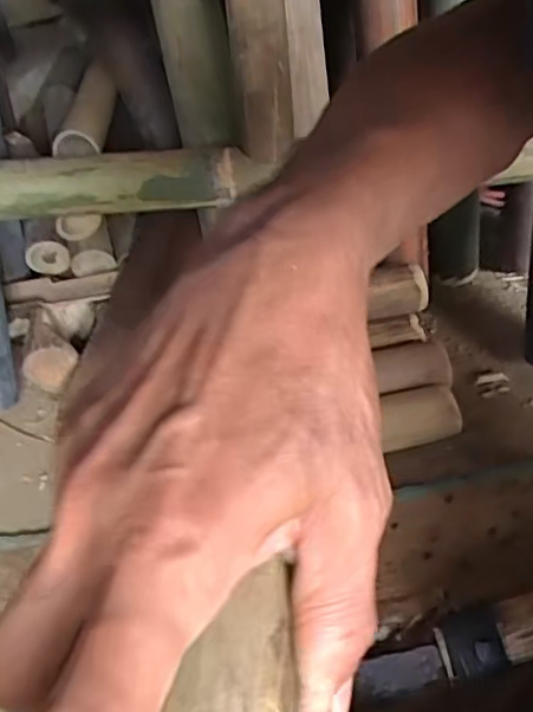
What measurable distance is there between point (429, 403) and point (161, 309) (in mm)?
525

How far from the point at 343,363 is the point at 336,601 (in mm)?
65

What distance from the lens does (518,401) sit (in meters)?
0.75

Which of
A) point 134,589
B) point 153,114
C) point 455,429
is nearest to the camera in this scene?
point 134,589

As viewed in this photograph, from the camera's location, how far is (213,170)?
2.242 ft

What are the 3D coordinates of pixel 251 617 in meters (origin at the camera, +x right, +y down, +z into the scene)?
(-0.004, 0.069, 0.188)

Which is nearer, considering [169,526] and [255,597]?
[169,526]

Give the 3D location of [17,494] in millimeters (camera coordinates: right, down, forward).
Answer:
(-249, 140, 734)

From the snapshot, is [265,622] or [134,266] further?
[134,266]

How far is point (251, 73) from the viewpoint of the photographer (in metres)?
0.65

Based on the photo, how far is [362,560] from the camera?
193 millimetres

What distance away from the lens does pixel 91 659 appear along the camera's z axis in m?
0.15

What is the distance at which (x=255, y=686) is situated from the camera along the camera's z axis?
0.18 meters

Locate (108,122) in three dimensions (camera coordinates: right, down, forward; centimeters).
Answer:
(-22.4, -33.3, 102.4)

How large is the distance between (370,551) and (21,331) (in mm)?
769

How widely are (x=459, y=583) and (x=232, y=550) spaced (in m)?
0.49

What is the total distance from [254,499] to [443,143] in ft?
0.57

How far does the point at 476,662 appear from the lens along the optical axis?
0.52 m

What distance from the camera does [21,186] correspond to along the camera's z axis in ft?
2.29

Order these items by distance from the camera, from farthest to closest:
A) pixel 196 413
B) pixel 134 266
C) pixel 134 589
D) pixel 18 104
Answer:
pixel 18 104 → pixel 134 266 → pixel 196 413 → pixel 134 589

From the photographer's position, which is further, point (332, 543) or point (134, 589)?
point (332, 543)

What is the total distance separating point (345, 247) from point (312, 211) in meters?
0.02

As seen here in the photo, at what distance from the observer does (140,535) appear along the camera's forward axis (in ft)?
0.55
